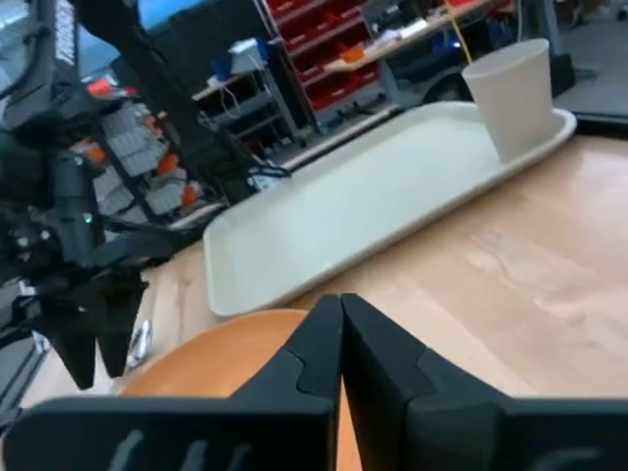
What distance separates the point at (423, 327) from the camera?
319 mm
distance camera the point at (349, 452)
254 mm
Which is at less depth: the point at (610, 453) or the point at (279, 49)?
The point at (610, 453)
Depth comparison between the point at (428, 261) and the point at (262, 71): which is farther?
The point at (262, 71)
